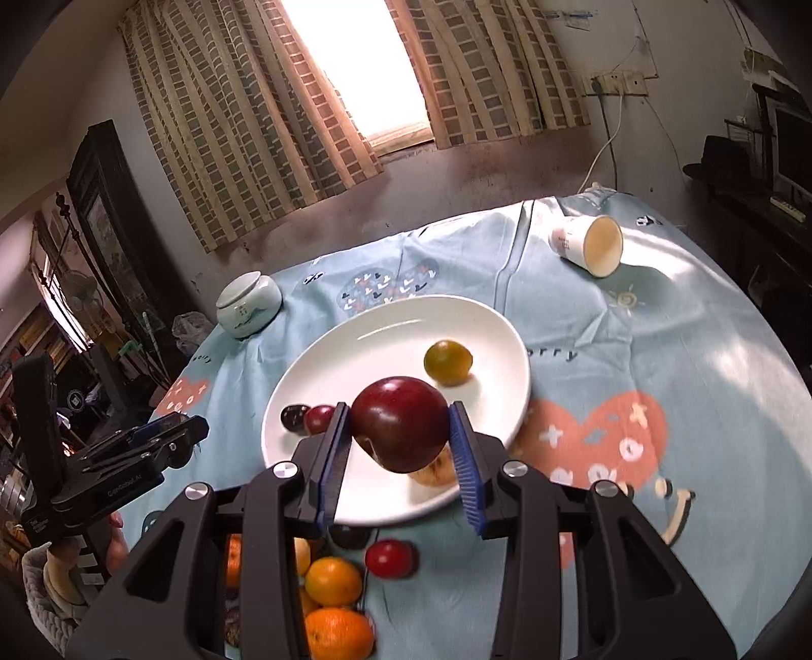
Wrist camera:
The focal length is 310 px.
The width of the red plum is 3.8 centimeters.
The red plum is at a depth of 11.0 centimeters.
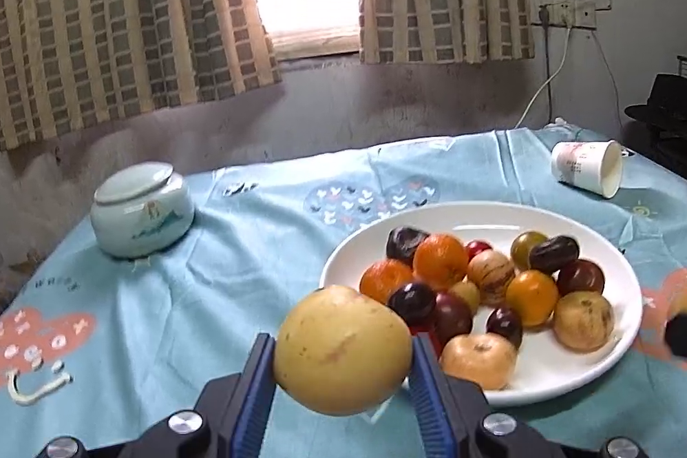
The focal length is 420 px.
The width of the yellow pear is 3.6 centimeters.
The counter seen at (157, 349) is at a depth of 31.9 centimeters.
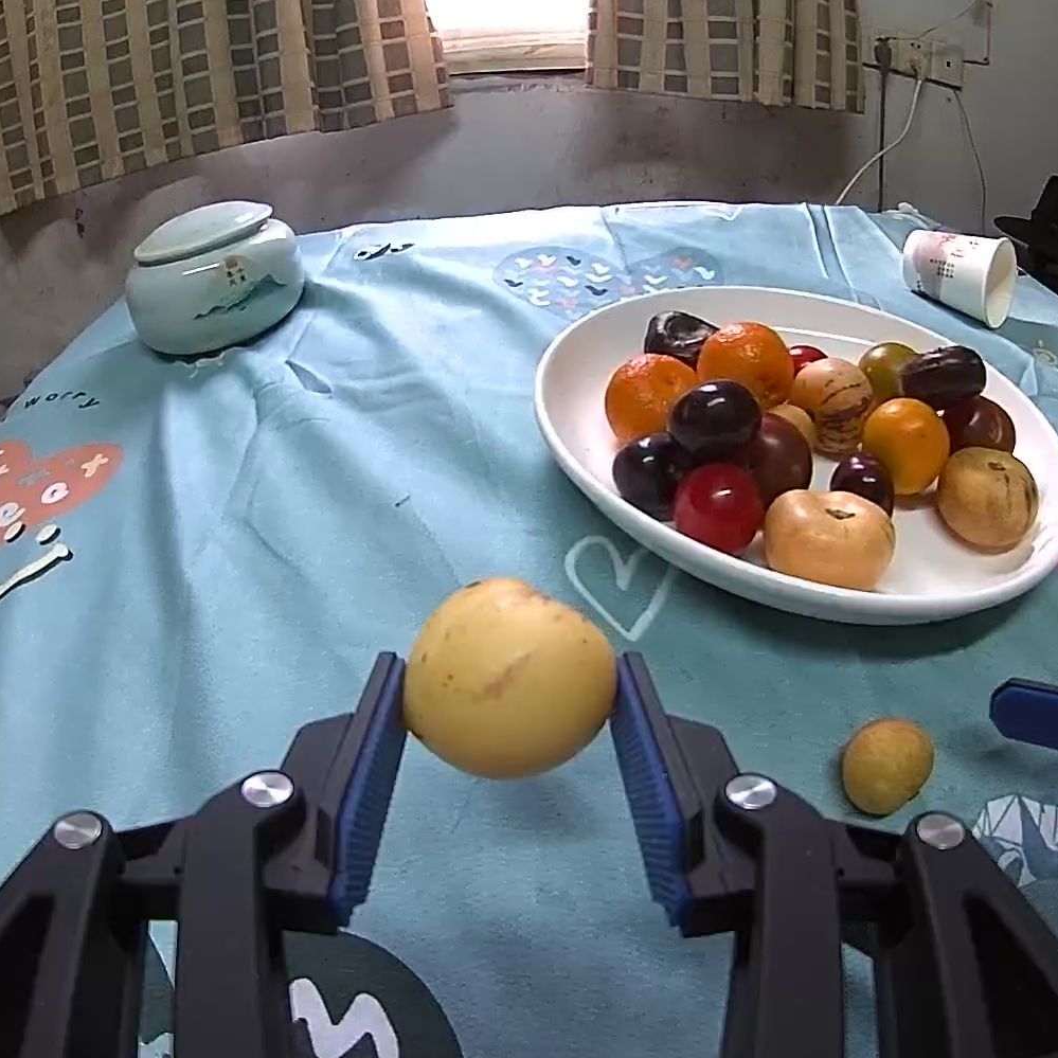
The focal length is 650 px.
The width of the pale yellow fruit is 3.6 centimeters.
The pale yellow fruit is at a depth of 10.2 centimeters.
